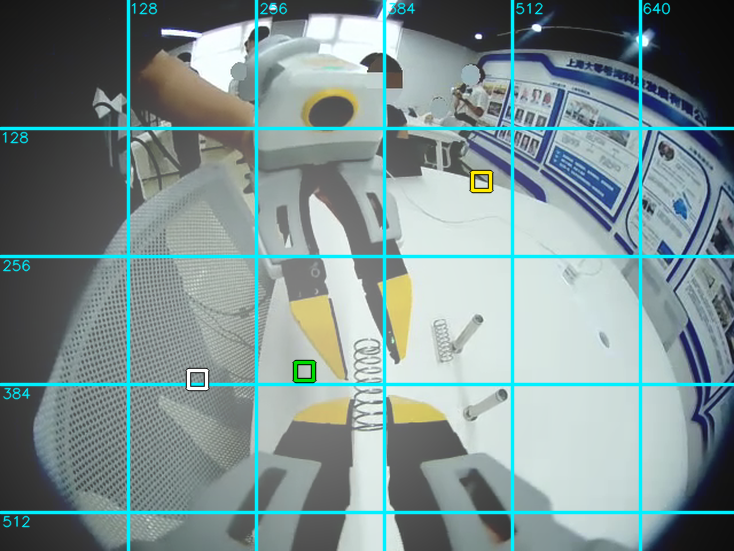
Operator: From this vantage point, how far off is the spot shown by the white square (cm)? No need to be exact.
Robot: 19
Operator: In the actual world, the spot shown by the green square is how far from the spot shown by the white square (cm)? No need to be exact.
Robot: 12
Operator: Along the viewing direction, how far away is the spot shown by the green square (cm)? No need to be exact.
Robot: 22
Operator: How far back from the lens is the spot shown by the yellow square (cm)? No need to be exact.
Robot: 78
